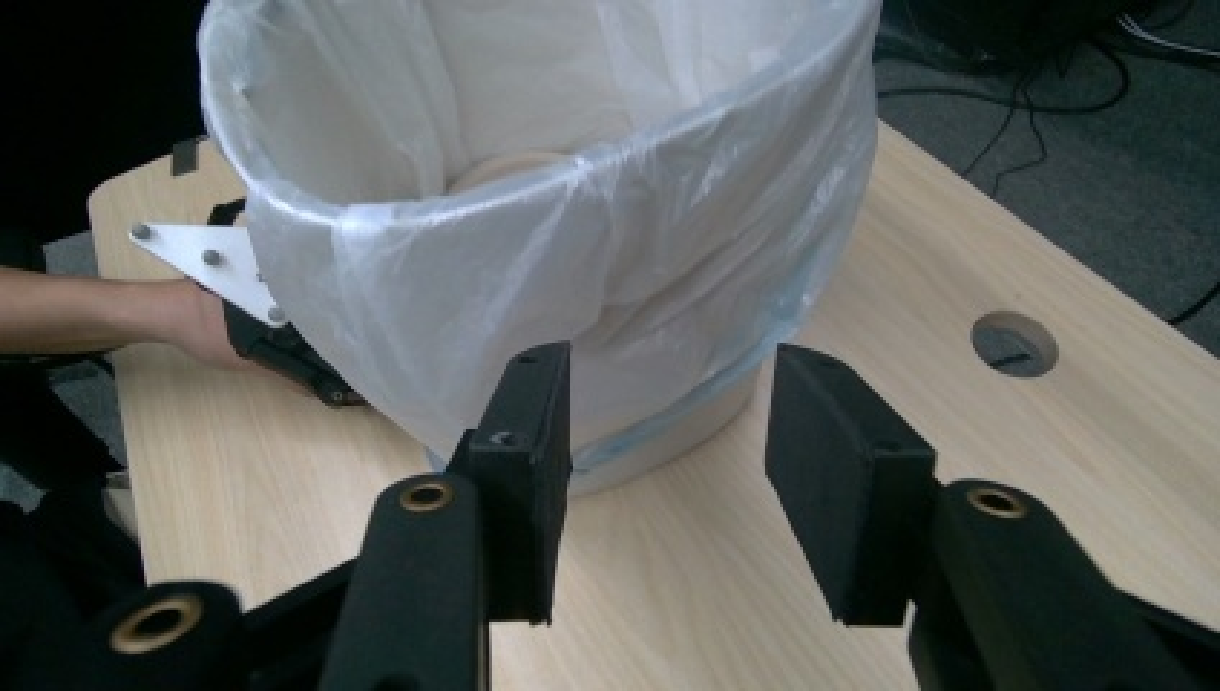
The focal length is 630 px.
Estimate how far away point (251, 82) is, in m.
0.203
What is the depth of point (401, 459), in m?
0.384
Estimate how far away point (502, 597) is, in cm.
7.7
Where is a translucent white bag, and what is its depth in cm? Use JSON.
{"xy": [671, 119], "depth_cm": 16.1}
